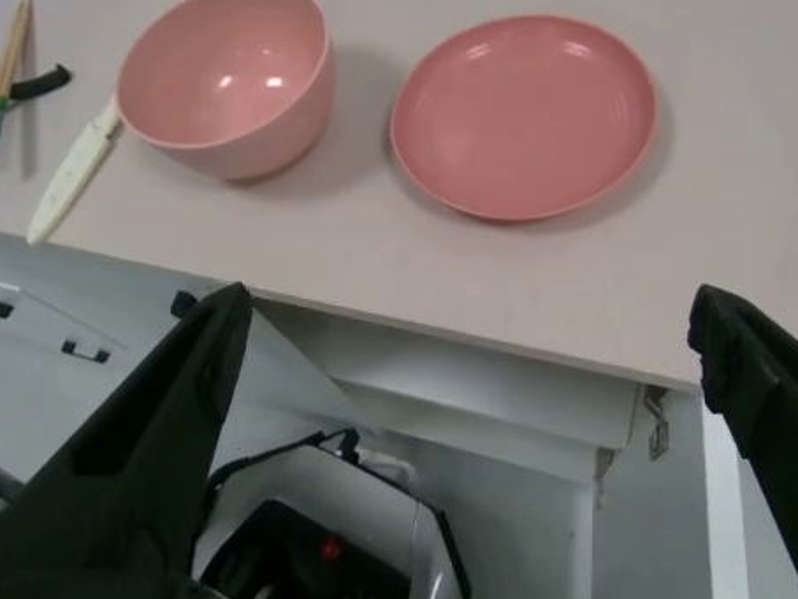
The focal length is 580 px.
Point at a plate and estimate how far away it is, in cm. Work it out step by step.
Location: (522, 115)
Edge pixels: (395, 150), (654, 86)
Size in the image = sqrt((654 - 395)**2 + (150 - 86)**2) = 267 px
Physical size ~ 16.8 cm
Distance from the camera = focal length * physical size / size in the image = 580 * 16.8 / 267 = 36.5 cm
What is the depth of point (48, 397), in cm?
130.2
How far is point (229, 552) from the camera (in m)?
0.891
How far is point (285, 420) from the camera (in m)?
1.170
